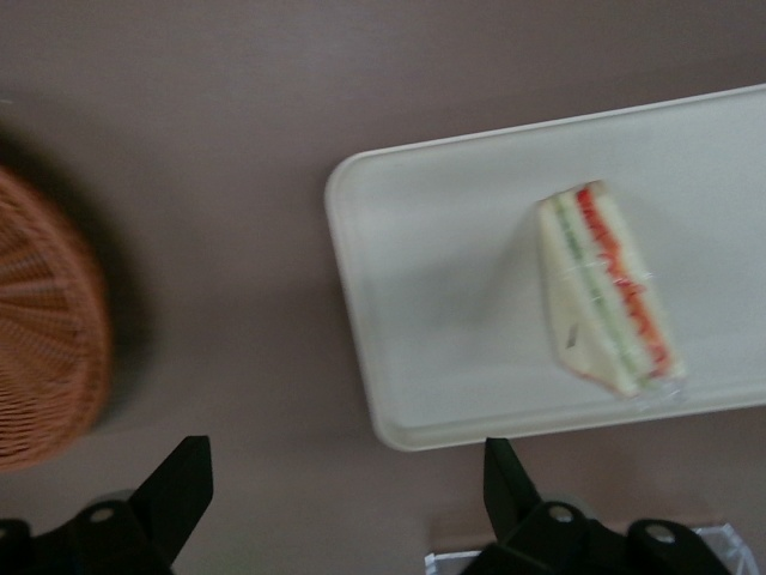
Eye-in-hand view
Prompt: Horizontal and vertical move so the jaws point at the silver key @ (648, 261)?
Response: I don't see any silver key in this image.

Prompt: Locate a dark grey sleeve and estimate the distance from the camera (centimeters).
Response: I can't tell, because I don't see any dark grey sleeve.

Prompt: Point to any basket.
Response: (42, 324)

Prompt: how should u move the fingers to reach the tray @ (443, 274) (side, height, depth)
Response: 5.8 centimeters to the right; 3.3 centimeters up; 21.0 centimeters forward

